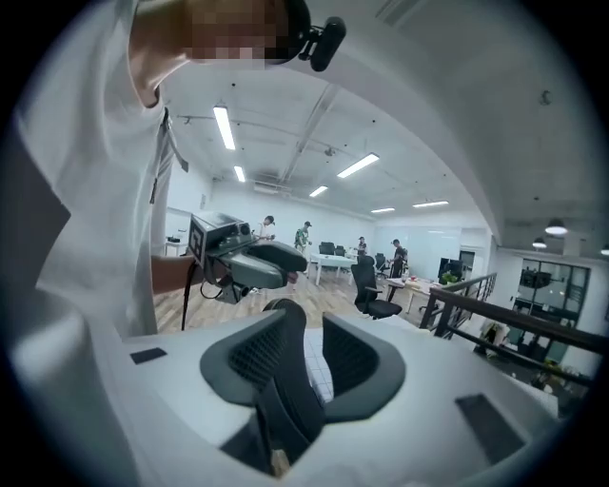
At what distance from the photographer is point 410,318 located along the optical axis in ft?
6.979

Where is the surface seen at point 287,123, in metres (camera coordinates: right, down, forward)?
(-0.332, -2.294, 2.341)

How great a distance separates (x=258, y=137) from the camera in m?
2.911

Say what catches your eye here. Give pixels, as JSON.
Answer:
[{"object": "black railing", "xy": [504, 314]}]

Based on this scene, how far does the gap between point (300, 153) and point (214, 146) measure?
7.821 feet

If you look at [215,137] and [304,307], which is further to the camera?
[215,137]

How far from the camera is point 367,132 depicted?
2.390 meters

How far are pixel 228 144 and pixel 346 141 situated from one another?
2.526 metres

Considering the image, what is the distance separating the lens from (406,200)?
5211 millimetres

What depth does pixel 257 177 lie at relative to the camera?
16.999ft

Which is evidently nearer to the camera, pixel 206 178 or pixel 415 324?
pixel 415 324

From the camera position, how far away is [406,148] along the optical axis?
8.210ft

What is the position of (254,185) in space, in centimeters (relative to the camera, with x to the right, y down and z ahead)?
(-197.8, -214.2, 528.2)

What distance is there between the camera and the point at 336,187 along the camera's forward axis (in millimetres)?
5787

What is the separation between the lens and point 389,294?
6.297 feet

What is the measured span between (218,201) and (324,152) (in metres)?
4.407

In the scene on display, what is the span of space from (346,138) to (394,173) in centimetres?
206.6

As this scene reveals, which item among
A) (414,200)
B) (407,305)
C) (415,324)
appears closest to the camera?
(415,324)
